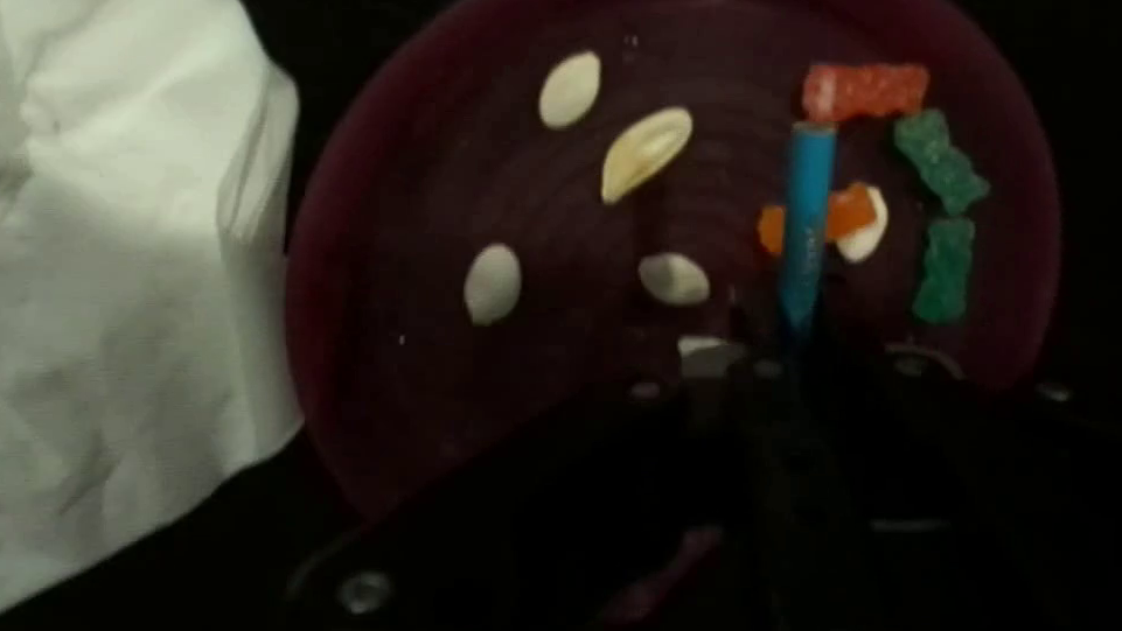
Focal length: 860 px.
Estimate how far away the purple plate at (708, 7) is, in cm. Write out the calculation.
Actual size: about 17.5 cm
Edges: (289, 269), (1034, 114)
Size in pixels = sqrt((1034 - 289)^2 + (269 - 114)^2) = 761 px
Depth = focal length * actual size / size in pixels = 860 * 17.5 / 761 = 19.8 cm
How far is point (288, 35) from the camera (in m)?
0.18
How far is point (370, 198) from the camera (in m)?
0.20
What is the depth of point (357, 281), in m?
0.20
